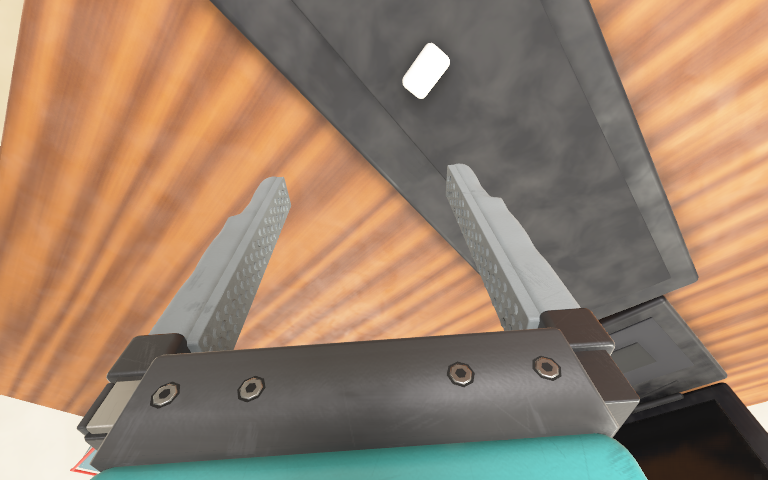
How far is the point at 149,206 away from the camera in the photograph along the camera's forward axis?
39.5cm

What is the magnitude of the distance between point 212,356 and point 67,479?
2468 millimetres

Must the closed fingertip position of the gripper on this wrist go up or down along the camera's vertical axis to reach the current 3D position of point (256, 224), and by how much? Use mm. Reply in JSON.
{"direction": "down", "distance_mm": 22}

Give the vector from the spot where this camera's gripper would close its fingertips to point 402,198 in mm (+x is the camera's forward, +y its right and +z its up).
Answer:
(216, 30, 21)

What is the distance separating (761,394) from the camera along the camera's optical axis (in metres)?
0.666

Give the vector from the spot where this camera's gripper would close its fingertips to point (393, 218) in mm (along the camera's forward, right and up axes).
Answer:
(234, 20, -1)

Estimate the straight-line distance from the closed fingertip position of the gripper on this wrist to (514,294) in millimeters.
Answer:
100

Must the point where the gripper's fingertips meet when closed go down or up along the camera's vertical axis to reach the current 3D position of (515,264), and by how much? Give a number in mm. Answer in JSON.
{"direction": "down", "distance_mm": 35}

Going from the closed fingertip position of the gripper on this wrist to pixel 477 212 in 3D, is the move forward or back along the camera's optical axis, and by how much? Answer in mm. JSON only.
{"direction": "back", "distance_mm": 44}

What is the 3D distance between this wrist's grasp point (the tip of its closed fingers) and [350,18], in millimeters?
166

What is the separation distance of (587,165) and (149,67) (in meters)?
0.428

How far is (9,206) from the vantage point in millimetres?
399

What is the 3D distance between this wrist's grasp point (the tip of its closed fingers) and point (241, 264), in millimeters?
79

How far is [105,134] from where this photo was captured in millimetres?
338

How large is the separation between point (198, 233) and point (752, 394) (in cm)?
108.3

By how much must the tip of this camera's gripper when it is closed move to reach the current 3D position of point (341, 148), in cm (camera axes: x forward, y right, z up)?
(17.8, -3.7, 6.9)

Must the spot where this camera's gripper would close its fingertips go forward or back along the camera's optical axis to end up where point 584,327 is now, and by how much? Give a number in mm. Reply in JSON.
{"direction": "back", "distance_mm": 92}

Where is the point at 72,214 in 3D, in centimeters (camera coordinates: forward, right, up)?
(40.5, -39.0, 3.2)

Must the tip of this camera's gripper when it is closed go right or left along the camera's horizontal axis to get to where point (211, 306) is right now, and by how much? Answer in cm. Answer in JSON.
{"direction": "left", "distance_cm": 3.9}

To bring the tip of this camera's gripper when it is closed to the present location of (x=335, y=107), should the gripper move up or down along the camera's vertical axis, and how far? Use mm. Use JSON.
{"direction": "up", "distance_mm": 93}
